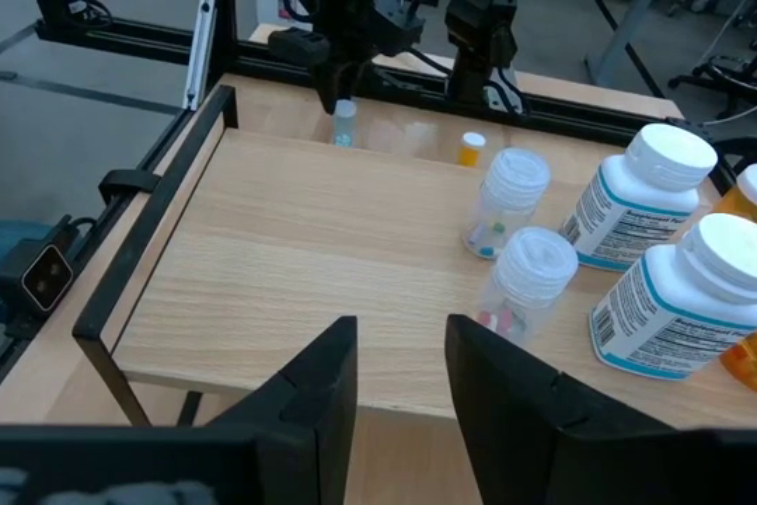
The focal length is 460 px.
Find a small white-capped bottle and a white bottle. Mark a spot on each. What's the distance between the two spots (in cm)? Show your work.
Small white-capped bottle: at (517, 177), depth ≈ 23.9 cm
White bottle: at (683, 306), depth ≈ 19.3 cm
Offset in the image plane ≈ 8.4 cm
Depth offset = 23.9 - 19.3 = 4.6 cm
Straight-line distance = √(offset in the image plane² + depth offset²) = √(8.4² + 4.6²) = 9.6 cm
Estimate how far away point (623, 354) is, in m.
0.23
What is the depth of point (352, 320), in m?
0.10
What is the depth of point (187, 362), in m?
0.21
